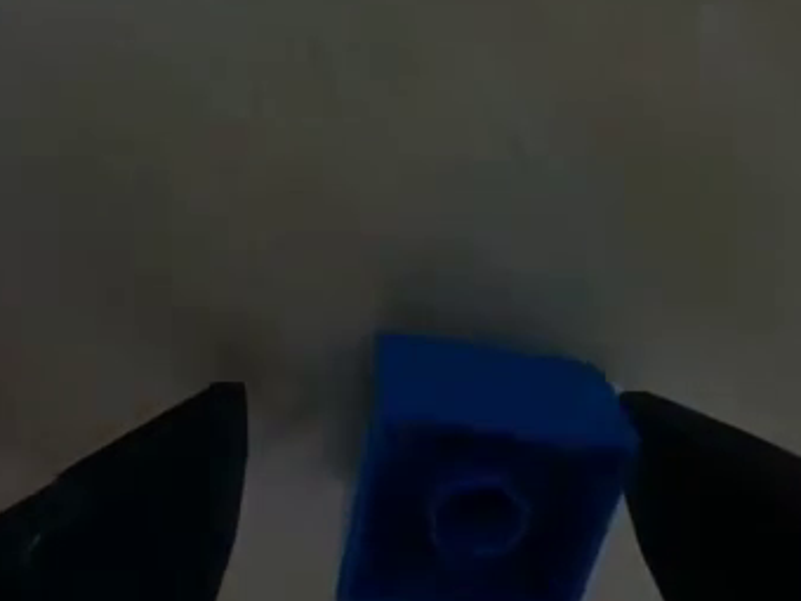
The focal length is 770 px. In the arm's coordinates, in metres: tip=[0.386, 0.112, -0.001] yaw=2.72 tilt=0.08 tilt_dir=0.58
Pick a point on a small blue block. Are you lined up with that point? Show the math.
Small blue block: pixel (505, 439)
Going straight down, the gripper lands at: (441, 411)
Offset right in the picture ≈ 0.006 m
Offset up in the picture ≈ 0.008 m (measured in the arm's xy plane; from this camera angle, the point appears below the landing spot)
Picture right, in the arm's axes = (cos(yaw), sin(yaw)) = (cos(2.72), sin(2.72)) = (-0.912, 0.409)
Picture up, in the arm's axes = (-sin(yaw), cos(yaw)) = (-0.409, -0.912)
Move = offset right · picture right + offset up · picture up = 0.006 · (-0.912, 0.409) + 0.008 · (-0.409, -0.912) = (-0.009, -0.005) m
New position = tip + move = (0.386, 0.112) + (-0.009, -0.005) = (0.377, 0.107) m
Distance to move = √((-0.009)² + (-0.005)²) = 0.010 m
Lined up (within 0.02 m)? 0.010 < 0.02, so yes
